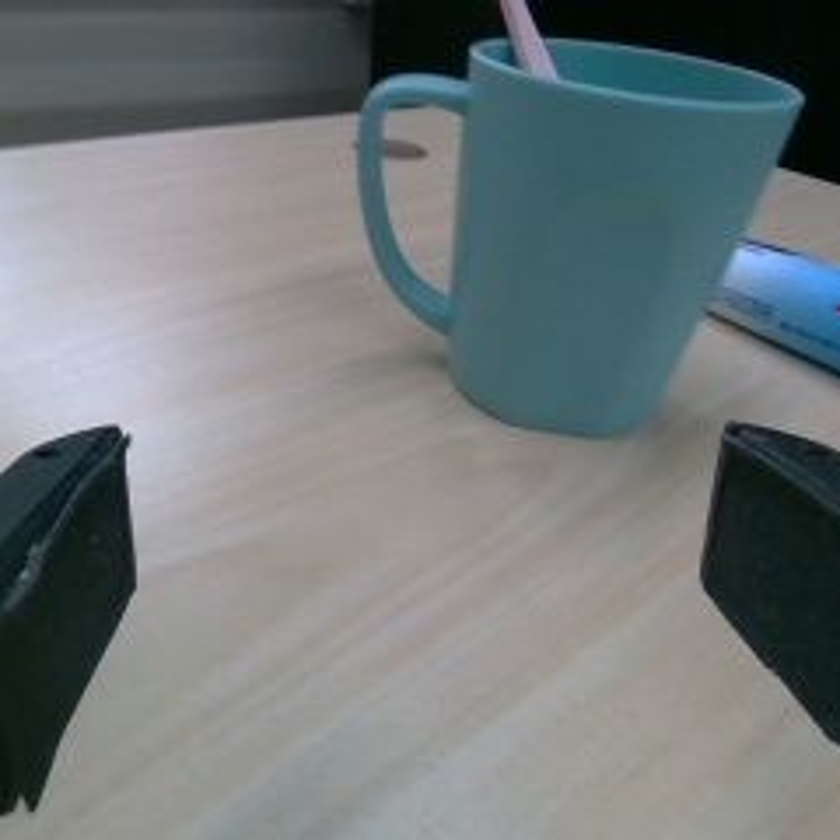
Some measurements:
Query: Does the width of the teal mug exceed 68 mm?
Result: yes
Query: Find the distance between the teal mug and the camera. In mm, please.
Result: 179
